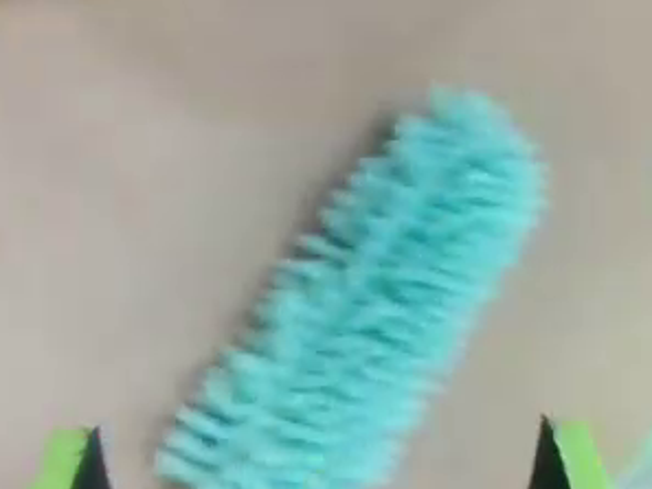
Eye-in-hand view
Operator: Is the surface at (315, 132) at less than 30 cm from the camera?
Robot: nope
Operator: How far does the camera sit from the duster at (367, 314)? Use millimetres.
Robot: approx. 417 mm
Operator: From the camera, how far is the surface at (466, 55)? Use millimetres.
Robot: approx. 532 mm
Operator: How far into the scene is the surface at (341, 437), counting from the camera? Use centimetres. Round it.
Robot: approx. 41 cm
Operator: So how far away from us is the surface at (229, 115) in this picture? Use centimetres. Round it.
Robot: approx. 43 cm
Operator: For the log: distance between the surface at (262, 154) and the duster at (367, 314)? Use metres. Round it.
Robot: approx. 0.11 m
